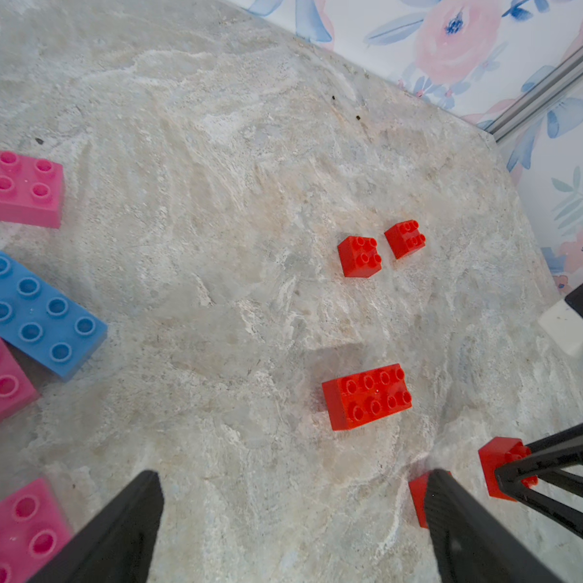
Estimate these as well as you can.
<question>If the long red block at x=365, y=397 should be pushed toward the blue brick at x=2, y=296, do the fingers go on its right or left side in the camera image?</question>
<answer>Right</answer>
<question>To approach the blue brick at x=2, y=296 from its side facing away from the gripper, should you come in from the right or left, in the camera's view?</question>
<answer>Left</answer>
